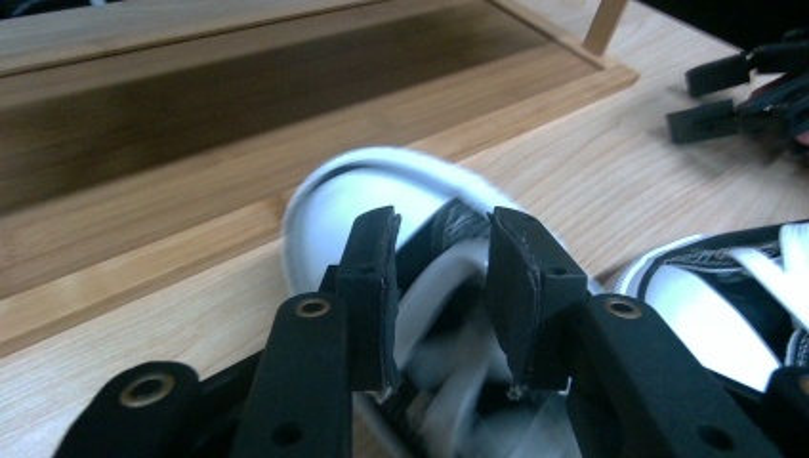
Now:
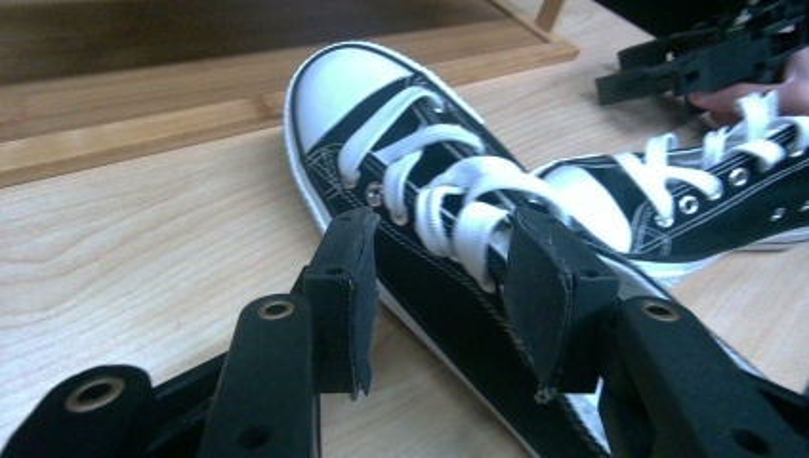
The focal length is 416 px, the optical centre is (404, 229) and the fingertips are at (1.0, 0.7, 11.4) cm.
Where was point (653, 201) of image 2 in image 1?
[806, 327]
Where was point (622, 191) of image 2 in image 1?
[760, 311]
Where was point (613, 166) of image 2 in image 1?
[738, 271]
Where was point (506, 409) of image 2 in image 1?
out of view
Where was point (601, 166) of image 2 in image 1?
[721, 271]
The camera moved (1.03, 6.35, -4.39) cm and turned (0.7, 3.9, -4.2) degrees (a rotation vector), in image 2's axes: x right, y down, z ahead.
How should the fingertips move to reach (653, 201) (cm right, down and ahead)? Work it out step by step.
Same point in image 1: (806, 327)
Lens distortion: small
With the camera's turn undone = (806, 327) rotated by (-0.7, -3.9, 4.2) degrees = (748, 353)
Shift in y = 353 - 201 = 152 px
Pixels from centre = 353 - 229 = 124 px
Depth = (focal length · move down - pixels from centre · move ahead) / shift = (416 · 6.35 - 124 · (-4.39)) / 152 = (2641.6 - (-544.36)) / 152 = 3185.96 / 152 = 21.0 cm
Right of the camera = (x - centre x) · depth / focal length = (653 - 404) · 21.0 / 416 = 12.6 cm
Down from the camera = (y - centre y) · depth / focal length = (201 - 229) · 21.0 / 416 = -1.4 cm
Offset = (right, down, depth) - fingertips = (12.6, -1.4, 21.0) - (1.0, 0.7, 11.4) = (11.6, -2.1, 9.6) cm
Between the fingers? no
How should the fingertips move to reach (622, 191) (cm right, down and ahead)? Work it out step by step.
Same point in image 1: (760, 311)
Lens distortion: small
With the camera's turn undone = (760, 311) rotated by (-0.7, -3.9, 4.2) degrees = (708, 335)
Shift in y = 335 - 191 = 144 px
Pixels from centre = 335 - 229 = 106 px
Depth = (focal length · move down - pixels from centre · move ahead) / shift = (416 · 6.35 - 106 · (-4.39)) / 144 = (2641.6 - (-465.34)) / 144 = 3106.94 / 144 = 21.6 cm
Right of the camera = (x - centre x) · depth / focal length = (622 - 404) · 21.6 / 416 = 11.3 cm
Down from the camera = (y - centre y) · depth / focal length = (191 - 229) · 21.6 / 416 = -2.0 cm
Offset = (right, down, depth) - fingertips = (11.3, -2.0, 21.6) - (1.0, 0.7, 11.4) = (10.3, -2.7, 10.2) cm
Between the fingers? no
